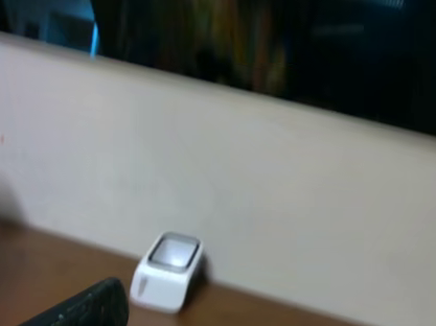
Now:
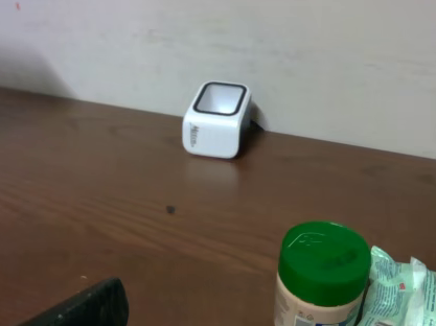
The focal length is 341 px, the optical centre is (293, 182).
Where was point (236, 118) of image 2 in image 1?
[186, 273]
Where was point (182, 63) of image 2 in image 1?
[146, 210]
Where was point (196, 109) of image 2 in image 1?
[150, 259]
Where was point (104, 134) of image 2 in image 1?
[52, 271]
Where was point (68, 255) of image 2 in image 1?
out of view
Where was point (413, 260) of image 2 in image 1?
out of view
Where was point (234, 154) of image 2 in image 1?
[179, 307]
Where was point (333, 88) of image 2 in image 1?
[276, 251]
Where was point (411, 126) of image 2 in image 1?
[341, 292]
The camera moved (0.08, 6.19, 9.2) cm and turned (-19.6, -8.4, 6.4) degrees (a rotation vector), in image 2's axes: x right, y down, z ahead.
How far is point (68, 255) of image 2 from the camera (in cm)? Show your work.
Match in image 1: out of view, so can't triangulate
Depth ≈ 33.0 cm
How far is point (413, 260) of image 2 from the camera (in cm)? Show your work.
Match in image 1: out of view, so can't triangulate
Depth ≈ 31.0 cm
